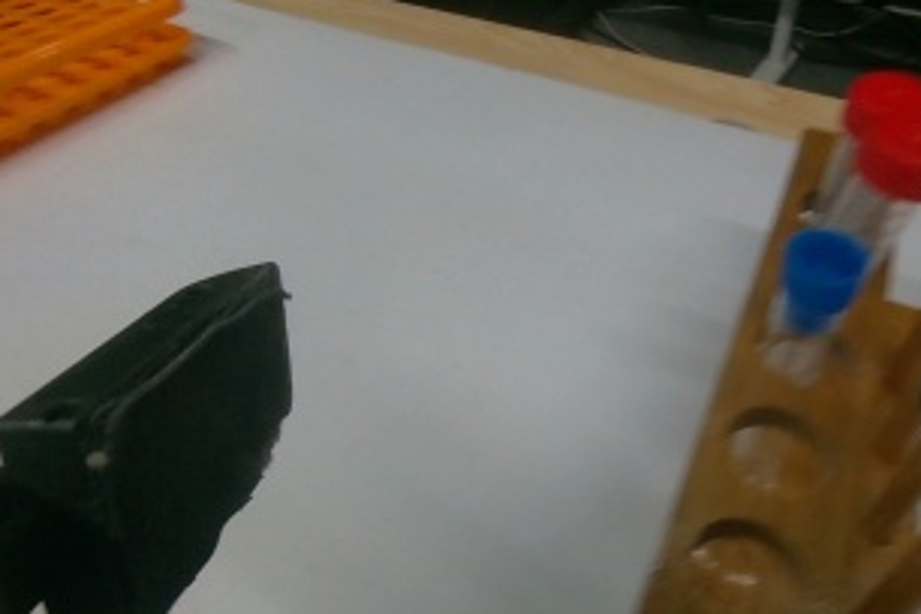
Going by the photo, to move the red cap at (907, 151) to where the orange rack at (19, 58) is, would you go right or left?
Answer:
Left
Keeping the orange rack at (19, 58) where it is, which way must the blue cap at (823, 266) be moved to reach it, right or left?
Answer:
Left
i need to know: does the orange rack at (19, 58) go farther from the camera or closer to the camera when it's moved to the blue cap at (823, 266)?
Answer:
Closer
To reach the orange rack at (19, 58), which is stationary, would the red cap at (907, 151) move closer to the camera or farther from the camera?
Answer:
Farther
